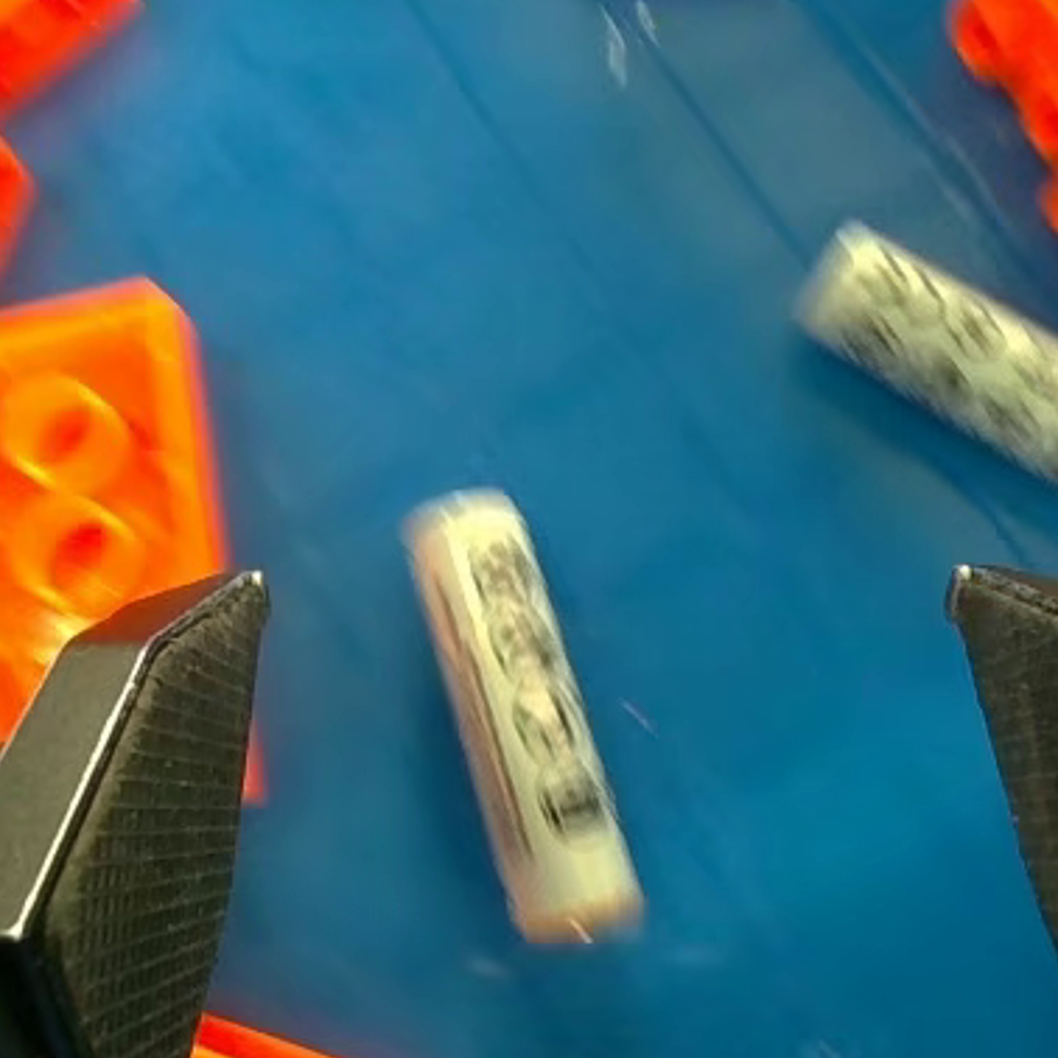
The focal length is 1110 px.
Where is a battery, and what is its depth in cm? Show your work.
Pixel: (505, 667)
Opposite edges: (463, 734), (579, 700)
Apparent span = sqrt((579 - 463)**2 + (734 - 700)**2) = 121 px
True span ~ 1.3 cm
Distance from the camera = focal length * true span / apparent span = 1110 * 1.3 / 121 = 11.9 cm
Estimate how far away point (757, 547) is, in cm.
13.3
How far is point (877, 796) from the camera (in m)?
0.123
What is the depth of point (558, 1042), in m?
0.116
